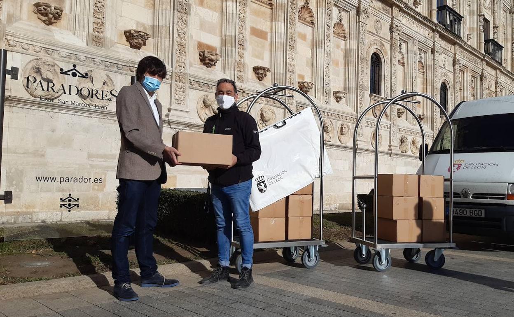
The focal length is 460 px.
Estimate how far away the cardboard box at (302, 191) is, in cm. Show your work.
Edges: (290, 194), (312, 194)
Real span ≈ 30.3 cm
Span in pixels = 312 - 290 = 22 px
Distance = focal length × real span / span in pixels = 460 × 30.3 / 22 = 633.5 cm
